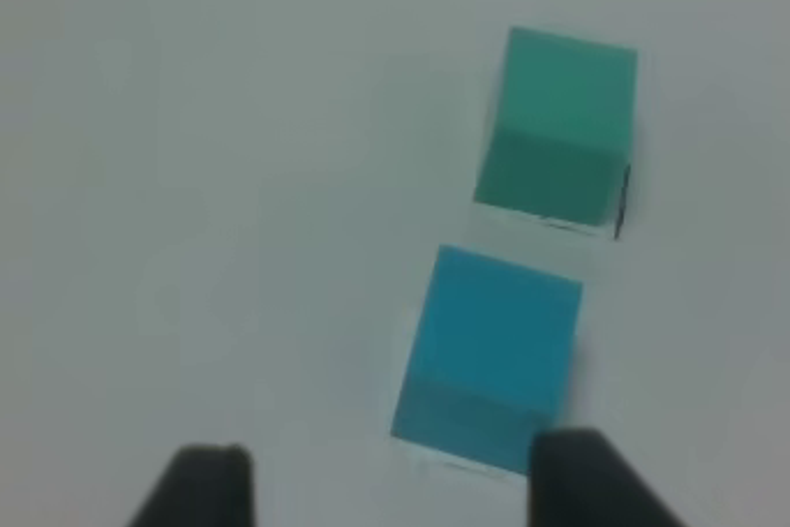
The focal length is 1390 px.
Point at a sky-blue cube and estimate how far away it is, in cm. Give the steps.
Pixel: (490, 354)
Endpoints: (465, 458), (519, 267)
Apparent size = sqrt((519 - 465)^2 + (458 - 267)^2) = 198 px
True size ≈ 5.2 cm
Distance from the camera = focal length * true size / apparent size = 1390 * 5.2 / 198 = 36.5 cm
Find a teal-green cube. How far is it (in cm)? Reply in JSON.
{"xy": [560, 125], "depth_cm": 40.5}
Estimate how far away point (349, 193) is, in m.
0.428
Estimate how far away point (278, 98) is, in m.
0.448
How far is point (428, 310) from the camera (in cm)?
36.2
